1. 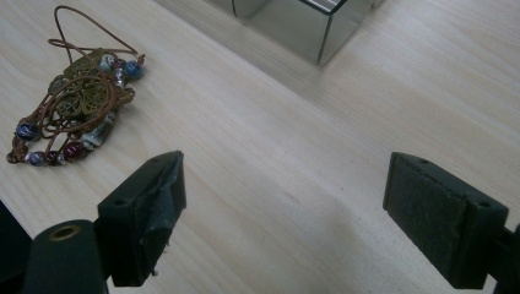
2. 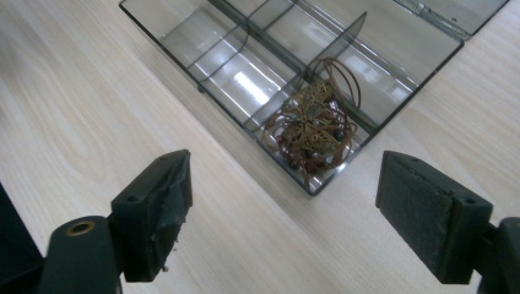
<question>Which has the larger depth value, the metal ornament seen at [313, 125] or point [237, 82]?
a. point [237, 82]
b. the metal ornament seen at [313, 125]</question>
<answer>a</answer>
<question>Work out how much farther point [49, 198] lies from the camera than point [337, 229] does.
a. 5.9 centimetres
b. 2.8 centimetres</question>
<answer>b</answer>
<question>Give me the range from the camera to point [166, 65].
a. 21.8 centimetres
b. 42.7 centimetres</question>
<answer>a</answer>
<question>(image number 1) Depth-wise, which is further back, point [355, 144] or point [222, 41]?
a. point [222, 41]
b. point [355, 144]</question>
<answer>a</answer>
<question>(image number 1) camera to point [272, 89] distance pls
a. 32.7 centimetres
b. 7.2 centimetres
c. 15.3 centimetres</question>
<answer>c</answer>
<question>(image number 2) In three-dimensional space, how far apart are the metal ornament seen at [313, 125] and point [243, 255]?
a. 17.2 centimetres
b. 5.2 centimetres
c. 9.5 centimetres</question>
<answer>c</answer>
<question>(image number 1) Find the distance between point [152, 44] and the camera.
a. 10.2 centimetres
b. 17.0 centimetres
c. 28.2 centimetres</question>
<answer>b</answer>
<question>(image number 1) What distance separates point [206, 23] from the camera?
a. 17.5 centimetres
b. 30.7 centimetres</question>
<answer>a</answer>
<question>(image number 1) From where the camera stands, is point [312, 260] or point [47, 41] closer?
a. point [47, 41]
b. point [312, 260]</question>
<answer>b</answer>
